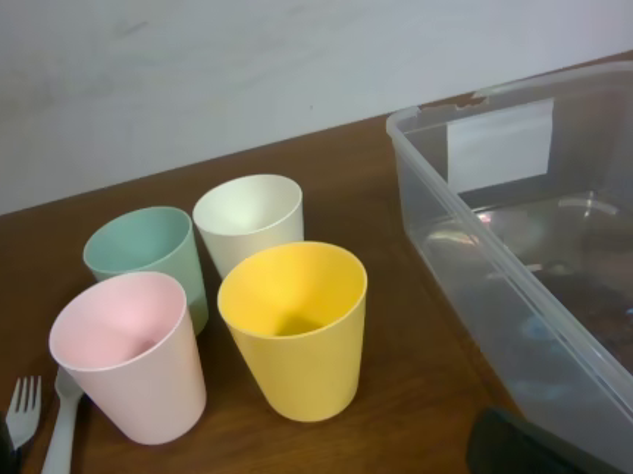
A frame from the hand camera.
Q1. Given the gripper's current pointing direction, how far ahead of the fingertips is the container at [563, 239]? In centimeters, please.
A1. About 25.8 cm

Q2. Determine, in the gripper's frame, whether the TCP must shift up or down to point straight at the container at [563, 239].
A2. Down

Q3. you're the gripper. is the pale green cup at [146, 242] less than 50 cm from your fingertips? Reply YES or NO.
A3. YES

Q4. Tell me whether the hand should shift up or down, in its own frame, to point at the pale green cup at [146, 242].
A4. Down

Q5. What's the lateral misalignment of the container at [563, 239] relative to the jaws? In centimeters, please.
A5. Right 23.7 cm

